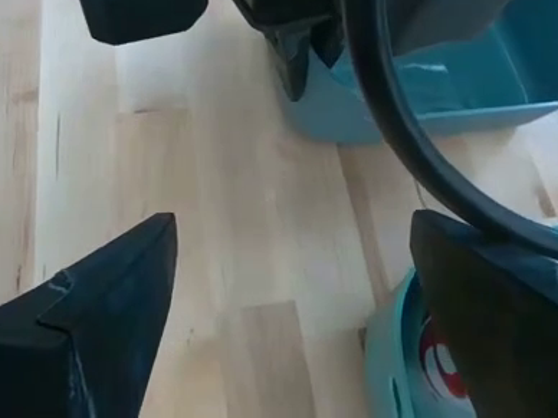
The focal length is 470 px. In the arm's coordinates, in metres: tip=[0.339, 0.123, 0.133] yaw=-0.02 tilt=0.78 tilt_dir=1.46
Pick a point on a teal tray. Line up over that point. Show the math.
Teal tray: at (492, 81)
Where the gripper would land: (258, 310)
Error right in the image ≈ 0.163 m
Error up in the image ≈ 0.154 m
Image right, in the arm's axes = (cos(yaw), sin(yaw)) = (cos(-0.02), sin(-0.02)) = (1.000, -0.020)
Image up, in the arm's axes = (-sin(yaw), cos(yaw)) = (0.020, 1.000)
Move = error right × image right + error up × image up = 0.163 × (1.000, -0.020) + 0.154 × (0.020, 1.000) = (0.166, 0.151) m
New position = tip + move = (0.339, 0.123) + (0.166, 0.151) = (0.505, 0.274) m
Length of the move = √(0.166² + 0.151²) = 0.224 m
Lined up to begin with (within 0.02 m)? 0.224 ≥ 0.02, so no
